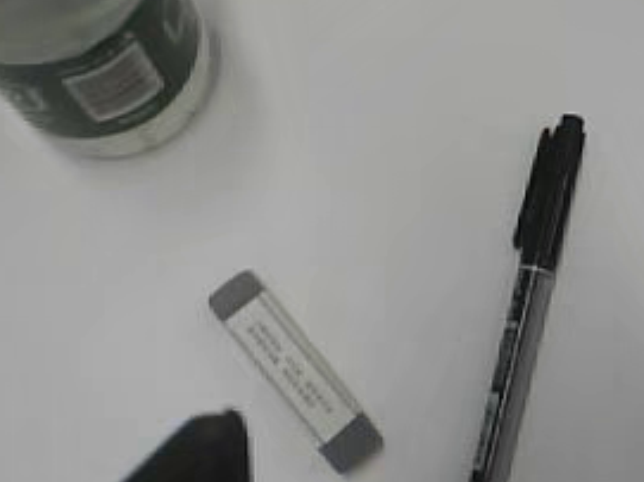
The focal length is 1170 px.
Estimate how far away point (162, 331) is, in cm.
34.3
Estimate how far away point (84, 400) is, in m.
0.338
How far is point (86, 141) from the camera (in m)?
0.335
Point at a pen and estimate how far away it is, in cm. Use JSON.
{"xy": [559, 157], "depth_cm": 34.9}
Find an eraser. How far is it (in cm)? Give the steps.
Location: (248, 309)
Opposite edges: (229, 284), (365, 461)
Apparent size = sqrt((365 - 229)**2 + (461 - 284)**2) = 223 px
True size ~ 6.5 cm
Distance from the camera = focal length * true size / apparent size = 1170 * 6.5 / 223 = 34.1 cm
